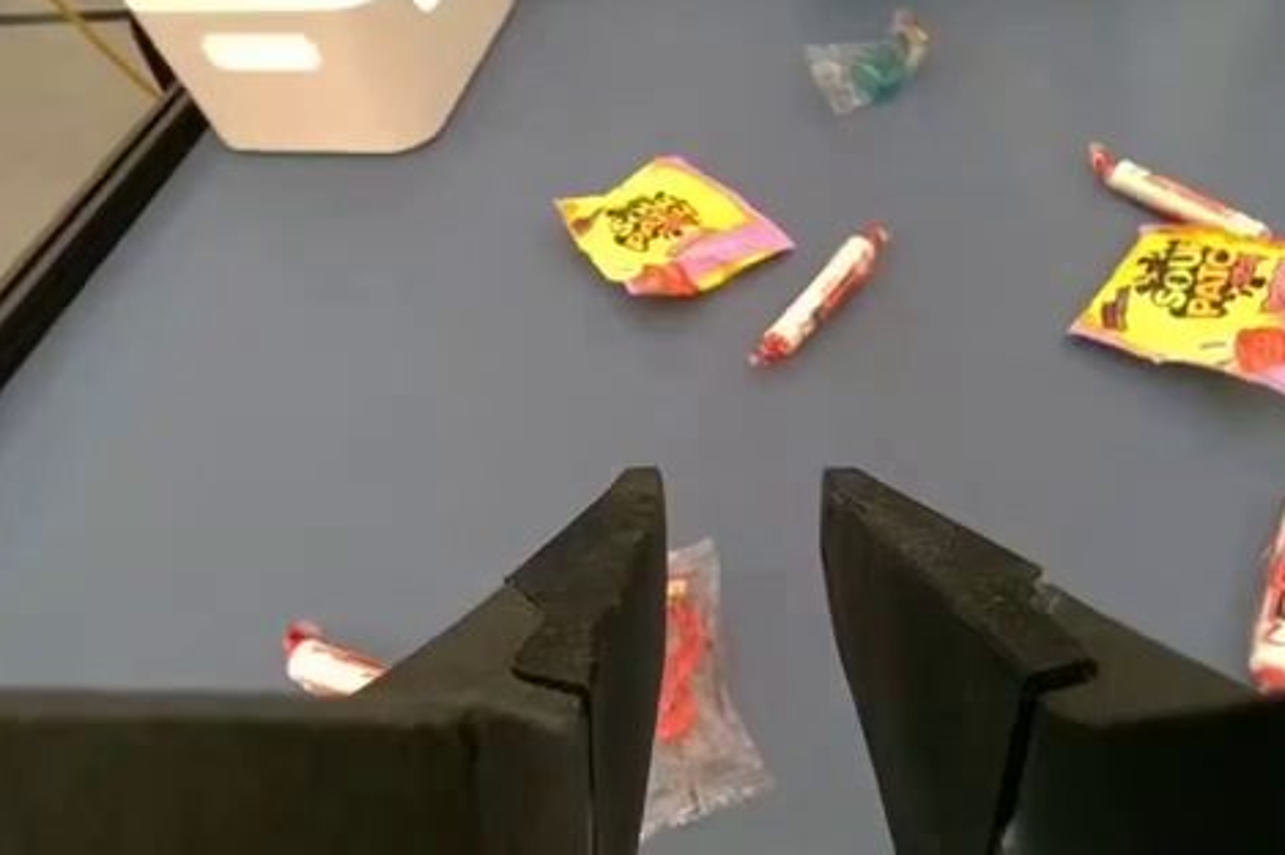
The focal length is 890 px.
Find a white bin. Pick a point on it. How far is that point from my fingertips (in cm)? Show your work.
Where the fingertips would meet: at (743, 525), depth ≈ 11.0 cm
White bin: at (321, 9), depth ≈ 38.7 cm
Forward = object depth - fingertip depth = 38.7 - 11.0 = 27.7 cm
Right of the fingertips ≈ -15.9 cm
Down from the fingertips ≈ -17.7 cm
Straight-line distance = sqrt(forward^2 + right^2 + down^2) = sqrt(27.7^2 + (-15.9)^2 + (-17.7)^2) = 36.5 cm
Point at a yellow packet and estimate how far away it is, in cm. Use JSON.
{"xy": [669, 234], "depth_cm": 36.6}
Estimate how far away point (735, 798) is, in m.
0.23
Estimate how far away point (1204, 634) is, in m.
0.24
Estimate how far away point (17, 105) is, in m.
2.31
